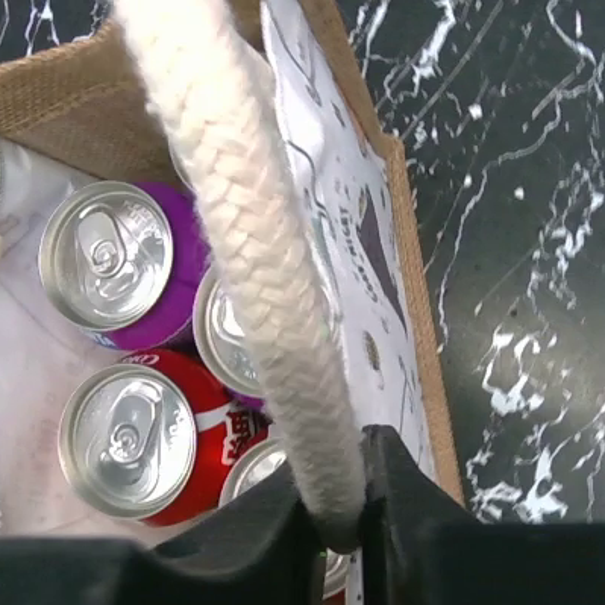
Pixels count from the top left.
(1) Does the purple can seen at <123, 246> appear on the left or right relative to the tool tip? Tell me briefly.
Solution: It's left for the purple can seen at <123, 246>.
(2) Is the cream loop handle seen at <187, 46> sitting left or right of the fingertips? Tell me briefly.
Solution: From what I can see, left.
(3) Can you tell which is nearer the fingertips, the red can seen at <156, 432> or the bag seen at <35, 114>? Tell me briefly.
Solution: The red can is nearest.
